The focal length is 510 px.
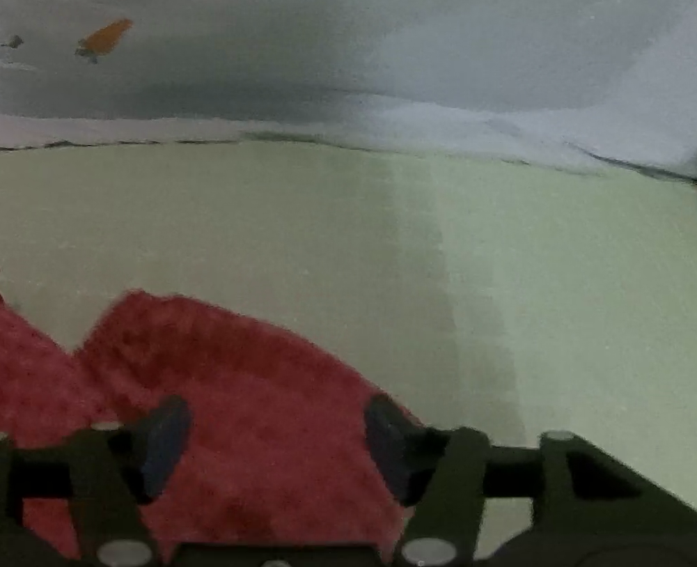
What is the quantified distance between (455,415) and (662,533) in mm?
260

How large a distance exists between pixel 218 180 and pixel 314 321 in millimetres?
179

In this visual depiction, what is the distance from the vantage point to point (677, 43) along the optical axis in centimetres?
43.9

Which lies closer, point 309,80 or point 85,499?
point 85,499

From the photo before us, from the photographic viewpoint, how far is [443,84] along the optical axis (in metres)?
0.491

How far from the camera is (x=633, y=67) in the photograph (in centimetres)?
46.9

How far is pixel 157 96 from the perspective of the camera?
487 mm

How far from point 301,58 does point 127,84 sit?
0.184 meters

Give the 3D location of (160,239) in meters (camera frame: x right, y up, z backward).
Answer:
(-0.151, 0.035, -0.399)

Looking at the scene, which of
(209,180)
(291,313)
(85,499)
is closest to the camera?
(85,499)

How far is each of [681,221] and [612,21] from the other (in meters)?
0.227

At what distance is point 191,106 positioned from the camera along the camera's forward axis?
1.631ft

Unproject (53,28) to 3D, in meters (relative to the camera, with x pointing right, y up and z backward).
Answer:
(-0.297, 0.265, -0.425)

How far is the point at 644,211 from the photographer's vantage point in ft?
1.636

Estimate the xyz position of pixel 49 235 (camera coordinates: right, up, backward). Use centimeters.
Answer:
(-25.2, 3.9, -38.8)

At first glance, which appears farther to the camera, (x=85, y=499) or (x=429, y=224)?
(x=429, y=224)

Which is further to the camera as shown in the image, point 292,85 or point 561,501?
point 292,85

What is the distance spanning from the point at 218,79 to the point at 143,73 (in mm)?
80

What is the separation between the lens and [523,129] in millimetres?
525

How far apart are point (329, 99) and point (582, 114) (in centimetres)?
28.1

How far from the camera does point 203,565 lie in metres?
0.053

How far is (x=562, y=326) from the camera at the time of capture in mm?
371

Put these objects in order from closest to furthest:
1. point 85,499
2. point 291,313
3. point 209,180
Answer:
point 85,499 < point 291,313 < point 209,180
